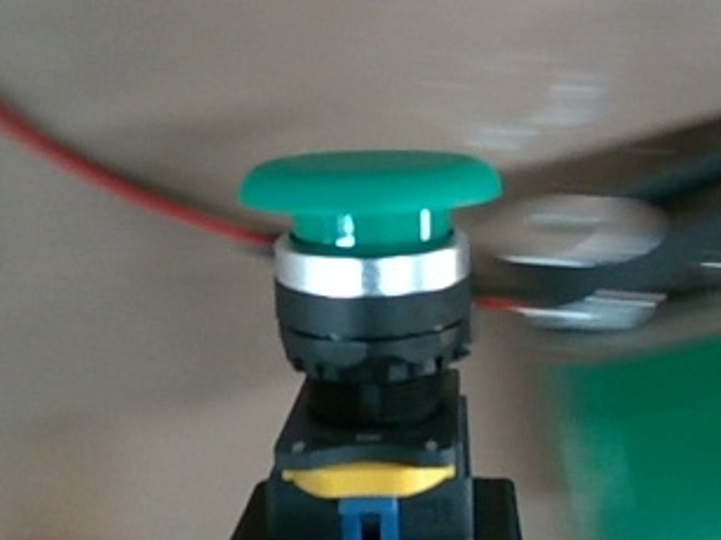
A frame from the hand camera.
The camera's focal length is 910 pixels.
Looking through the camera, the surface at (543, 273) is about 7 in away.
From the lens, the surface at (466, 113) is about 9 in away.
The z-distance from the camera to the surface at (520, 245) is 8 in.
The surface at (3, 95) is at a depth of 9 in.
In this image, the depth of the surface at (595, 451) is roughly 8 in.
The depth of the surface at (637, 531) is 9 in.
